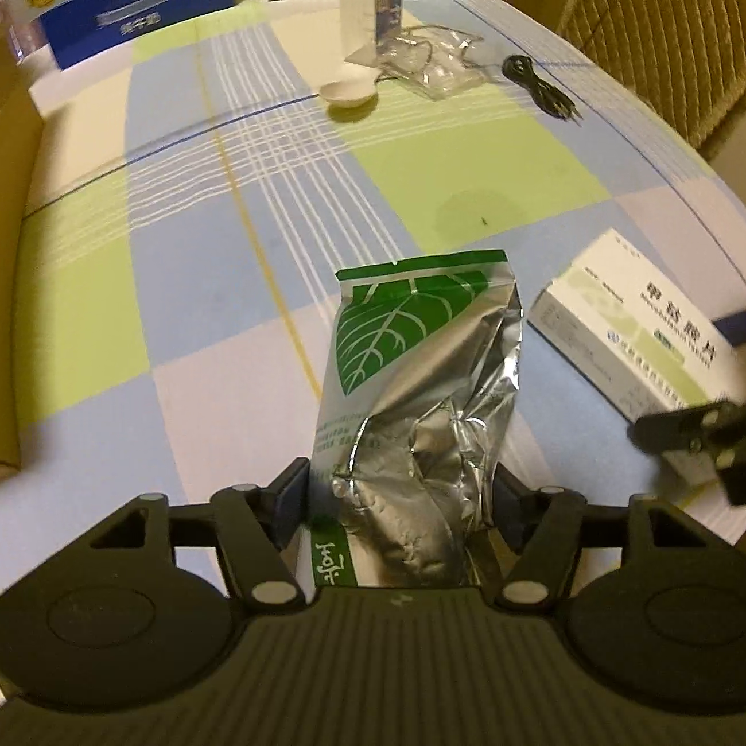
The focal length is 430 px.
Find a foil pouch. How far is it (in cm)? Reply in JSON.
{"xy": [421, 376], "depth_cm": 13.5}
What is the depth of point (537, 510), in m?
0.101
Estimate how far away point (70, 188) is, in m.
0.219
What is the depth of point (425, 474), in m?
0.125
